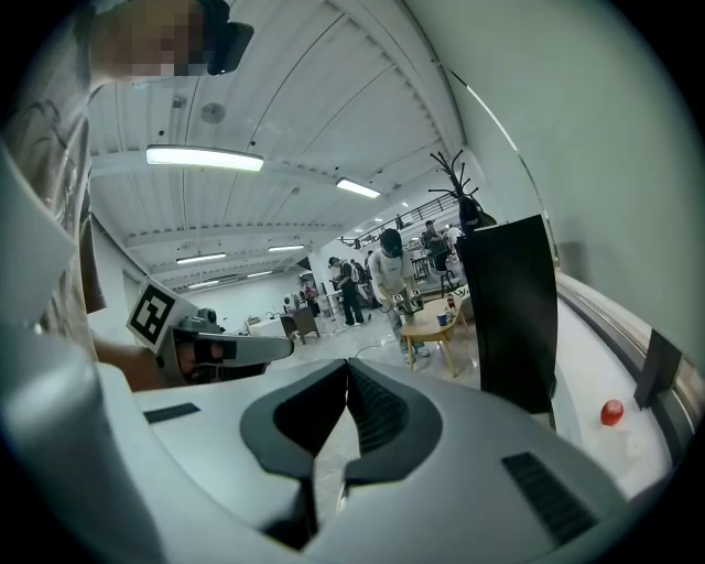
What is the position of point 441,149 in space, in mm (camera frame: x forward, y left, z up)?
(2484, -1725, 2514)

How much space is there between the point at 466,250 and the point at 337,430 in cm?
156.5

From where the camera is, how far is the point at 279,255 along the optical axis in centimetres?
494.0

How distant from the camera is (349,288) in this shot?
145.16 inches

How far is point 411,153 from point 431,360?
3.302m

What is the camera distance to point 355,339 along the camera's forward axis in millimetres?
2883

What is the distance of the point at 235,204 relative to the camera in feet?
8.031

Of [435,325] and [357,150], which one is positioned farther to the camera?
[357,150]

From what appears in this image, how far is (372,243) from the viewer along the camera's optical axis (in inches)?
183.04

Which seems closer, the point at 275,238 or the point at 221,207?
the point at 221,207

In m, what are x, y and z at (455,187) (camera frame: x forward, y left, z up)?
(1.011, -0.761, 0.675)

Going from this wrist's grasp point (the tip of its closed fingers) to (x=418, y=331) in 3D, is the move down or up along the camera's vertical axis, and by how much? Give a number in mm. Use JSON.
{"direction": "down", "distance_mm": 382}

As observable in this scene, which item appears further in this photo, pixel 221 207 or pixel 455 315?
pixel 221 207

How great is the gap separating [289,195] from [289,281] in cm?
308.4

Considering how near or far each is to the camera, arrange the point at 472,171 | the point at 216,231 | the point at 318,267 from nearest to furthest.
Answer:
the point at 472,171, the point at 216,231, the point at 318,267

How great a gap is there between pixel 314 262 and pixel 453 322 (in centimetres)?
407.6

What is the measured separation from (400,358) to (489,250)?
1585mm

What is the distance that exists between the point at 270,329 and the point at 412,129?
522.8cm

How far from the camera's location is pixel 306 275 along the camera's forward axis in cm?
503.4

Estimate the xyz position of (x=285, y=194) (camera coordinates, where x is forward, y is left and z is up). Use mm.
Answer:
(2770, 1204, 1586)

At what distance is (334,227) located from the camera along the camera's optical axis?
189.74 inches

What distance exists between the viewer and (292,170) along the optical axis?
6.989 ft

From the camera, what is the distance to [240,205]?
255.5 centimetres

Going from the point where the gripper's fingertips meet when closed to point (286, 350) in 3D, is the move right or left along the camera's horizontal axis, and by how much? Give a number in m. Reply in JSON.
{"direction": "left", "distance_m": 0.067}

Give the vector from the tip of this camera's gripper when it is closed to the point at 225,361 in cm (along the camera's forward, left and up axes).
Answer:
(4.2, 13.3, -3.8)

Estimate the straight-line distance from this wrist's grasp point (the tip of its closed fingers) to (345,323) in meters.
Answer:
4.294

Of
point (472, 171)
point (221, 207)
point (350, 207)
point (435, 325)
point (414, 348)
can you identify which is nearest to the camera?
point (435, 325)
